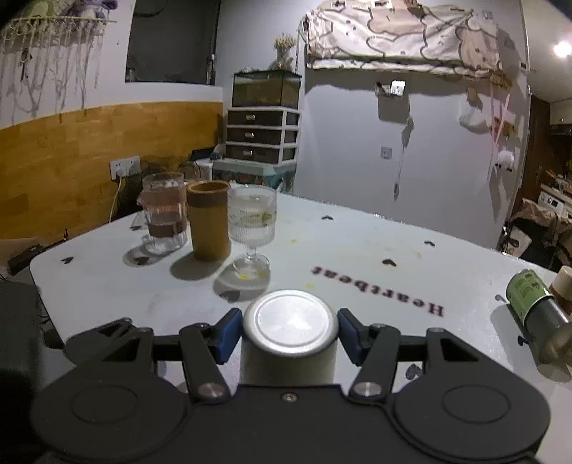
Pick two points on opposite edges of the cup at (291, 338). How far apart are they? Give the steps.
True size ≈ 4.3 cm
Edge pixels: (243, 335), (335, 341)
Size in pixels = √((335 - 243)² + (341 - 335)²) = 92 px
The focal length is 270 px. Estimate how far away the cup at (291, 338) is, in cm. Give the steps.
Distance from the camera = focal length × true size / size in pixels = 270 × 4.3 / 92 = 12.6 cm
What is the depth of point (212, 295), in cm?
35.2
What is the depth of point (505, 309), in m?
0.340
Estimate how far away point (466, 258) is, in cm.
50.4
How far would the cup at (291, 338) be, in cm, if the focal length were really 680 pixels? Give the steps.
Distance from the camera = focal length × true size / size in pixels = 680 × 4.3 / 92 = 31.8 cm
